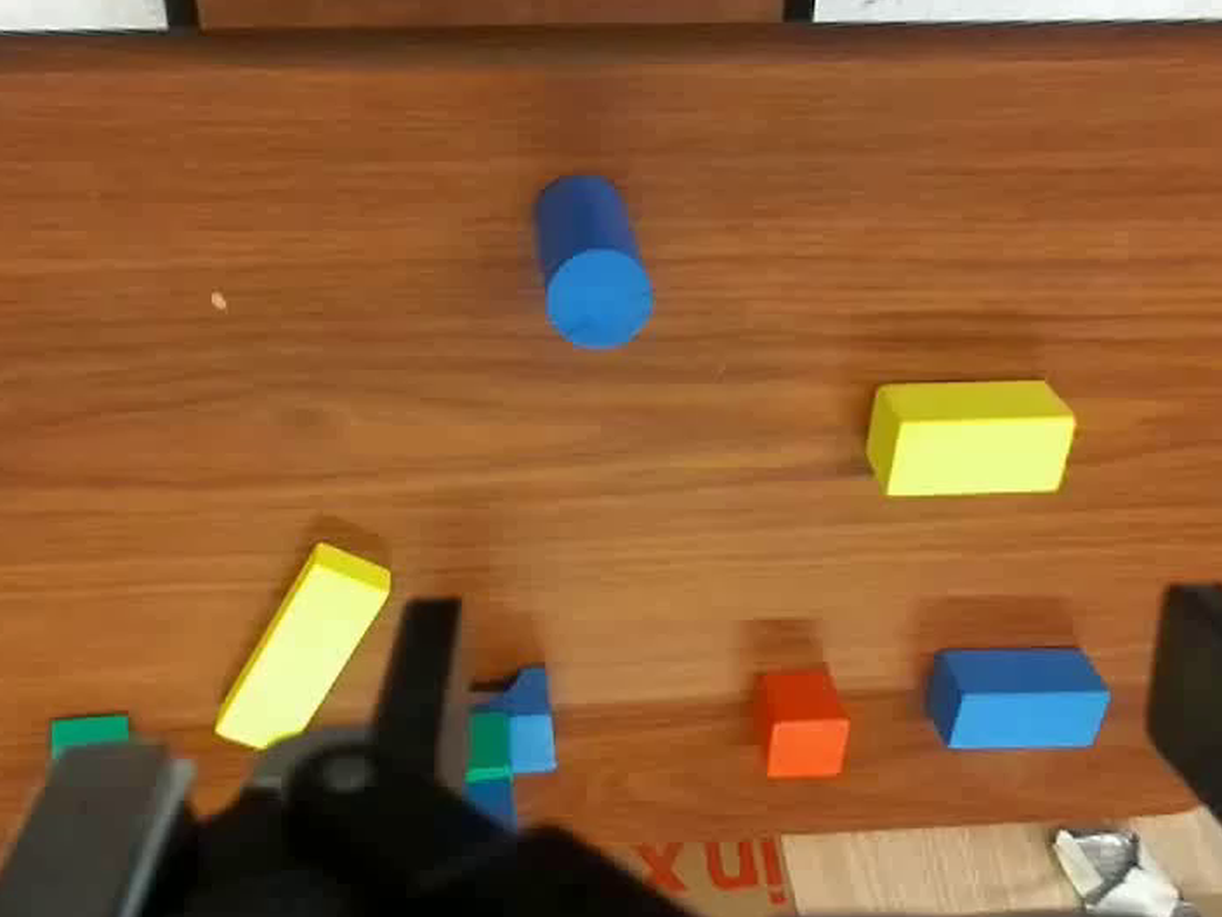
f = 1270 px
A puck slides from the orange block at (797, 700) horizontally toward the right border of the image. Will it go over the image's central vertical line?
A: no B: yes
A
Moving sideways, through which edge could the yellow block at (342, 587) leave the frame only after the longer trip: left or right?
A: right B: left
A
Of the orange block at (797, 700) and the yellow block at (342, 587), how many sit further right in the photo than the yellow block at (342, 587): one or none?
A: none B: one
B
